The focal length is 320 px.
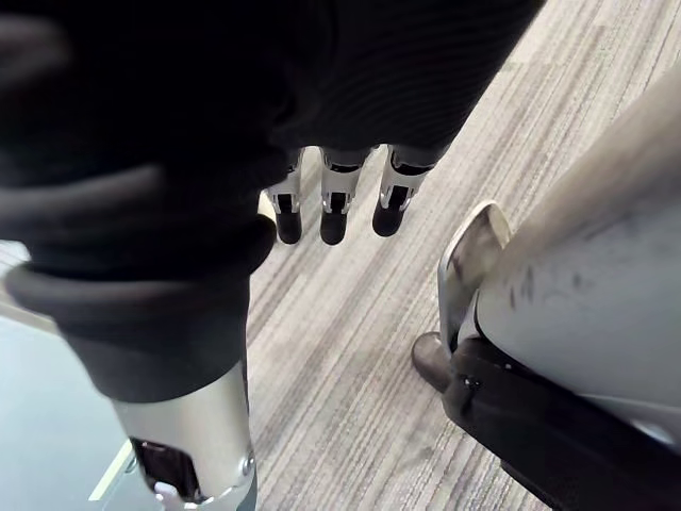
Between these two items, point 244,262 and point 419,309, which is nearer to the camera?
point 244,262

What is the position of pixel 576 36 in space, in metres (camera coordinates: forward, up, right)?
(0.577, 0.423, 0.446)

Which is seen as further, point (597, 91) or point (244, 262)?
point (597, 91)

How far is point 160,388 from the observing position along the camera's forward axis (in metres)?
0.067

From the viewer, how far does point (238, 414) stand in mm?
85

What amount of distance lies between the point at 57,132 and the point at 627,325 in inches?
4.97

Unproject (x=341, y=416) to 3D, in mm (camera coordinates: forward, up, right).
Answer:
(436, -202, 13)

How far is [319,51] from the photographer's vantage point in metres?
0.048

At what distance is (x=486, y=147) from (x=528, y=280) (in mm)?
514

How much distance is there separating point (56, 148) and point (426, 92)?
60mm

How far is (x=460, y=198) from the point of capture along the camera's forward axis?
20.45 inches

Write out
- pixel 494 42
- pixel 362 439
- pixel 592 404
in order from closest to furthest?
1. pixel 494 42
2. pixel 592 404
3. pixel 362 439

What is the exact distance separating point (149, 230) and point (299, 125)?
1.36 inches

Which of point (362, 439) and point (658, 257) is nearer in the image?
point (658, 257)

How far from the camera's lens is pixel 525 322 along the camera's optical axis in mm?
119

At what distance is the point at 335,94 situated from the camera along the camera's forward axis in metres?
0.060

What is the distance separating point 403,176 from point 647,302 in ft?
0.300

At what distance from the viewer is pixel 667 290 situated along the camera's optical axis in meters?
0.074

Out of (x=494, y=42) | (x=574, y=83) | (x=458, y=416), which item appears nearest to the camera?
(x=494, y=42)

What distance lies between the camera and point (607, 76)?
52.2cm

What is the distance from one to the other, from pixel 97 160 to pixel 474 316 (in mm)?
164

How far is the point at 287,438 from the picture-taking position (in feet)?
1.465

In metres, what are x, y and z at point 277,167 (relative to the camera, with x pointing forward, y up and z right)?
(0.062, 0.019, -0.011)
